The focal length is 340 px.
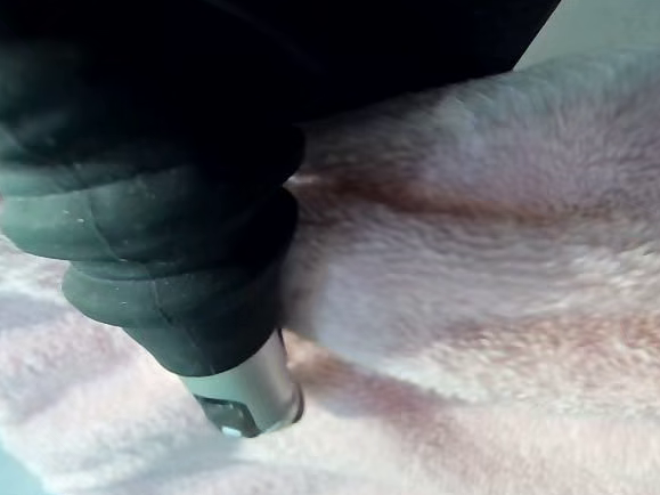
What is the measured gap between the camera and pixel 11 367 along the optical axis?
0.312 feet

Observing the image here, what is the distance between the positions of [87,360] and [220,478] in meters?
0.062

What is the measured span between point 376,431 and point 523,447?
41 millimetres

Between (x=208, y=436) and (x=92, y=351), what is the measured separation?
4.4cm

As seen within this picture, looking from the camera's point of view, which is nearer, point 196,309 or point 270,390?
point 196,309

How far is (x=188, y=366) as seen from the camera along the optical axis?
6.5cm

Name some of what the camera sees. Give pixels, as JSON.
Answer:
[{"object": "cloth", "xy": [477, 278]}]

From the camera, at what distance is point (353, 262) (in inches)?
2.87

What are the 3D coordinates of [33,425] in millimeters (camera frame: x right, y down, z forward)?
(-94, 56, 101)

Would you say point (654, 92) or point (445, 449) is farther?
point (445, 449)

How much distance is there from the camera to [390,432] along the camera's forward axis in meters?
0.100

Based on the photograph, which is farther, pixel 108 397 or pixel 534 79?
pixel 108 397

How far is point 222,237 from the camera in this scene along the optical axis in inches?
2.14

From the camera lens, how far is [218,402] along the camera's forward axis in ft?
0.240

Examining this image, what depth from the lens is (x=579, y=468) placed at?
0.302ft

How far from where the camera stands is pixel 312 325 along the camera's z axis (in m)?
0.085

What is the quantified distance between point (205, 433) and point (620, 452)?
11.6cm

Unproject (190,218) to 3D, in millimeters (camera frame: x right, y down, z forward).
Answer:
(-21, -4, 51)
